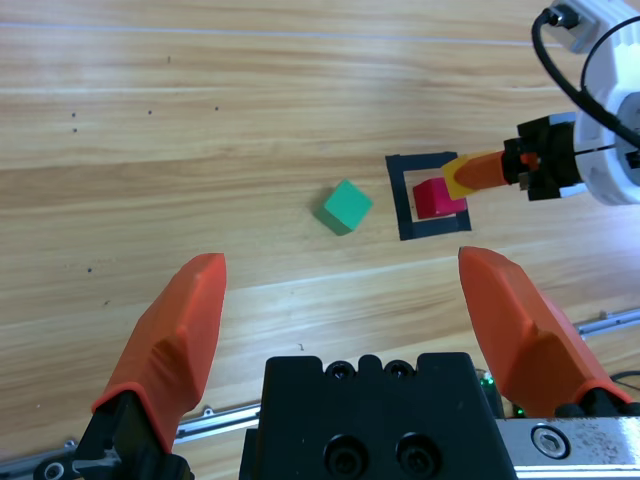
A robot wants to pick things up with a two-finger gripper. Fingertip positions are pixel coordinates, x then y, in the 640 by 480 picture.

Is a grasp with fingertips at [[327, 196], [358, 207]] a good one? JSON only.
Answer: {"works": false, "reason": "too_narrow"}

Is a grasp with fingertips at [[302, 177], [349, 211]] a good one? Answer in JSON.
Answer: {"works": false, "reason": "finger_hits_object"}

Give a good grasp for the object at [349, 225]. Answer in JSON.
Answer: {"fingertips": [[317, 192], [360, 229]]}

